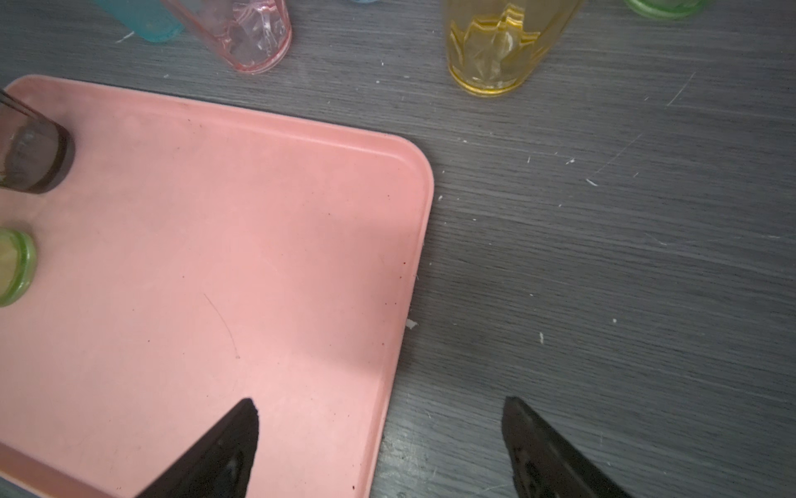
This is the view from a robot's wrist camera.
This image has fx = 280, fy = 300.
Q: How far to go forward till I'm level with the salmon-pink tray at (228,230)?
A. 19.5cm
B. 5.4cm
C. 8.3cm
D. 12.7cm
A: D
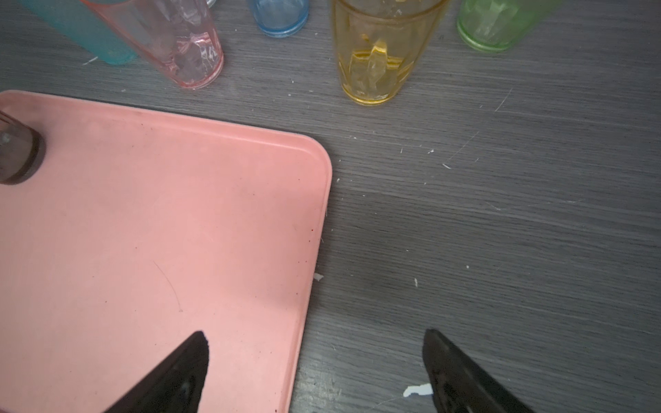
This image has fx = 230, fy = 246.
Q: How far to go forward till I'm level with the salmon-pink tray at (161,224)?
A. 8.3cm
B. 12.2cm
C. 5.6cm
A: B
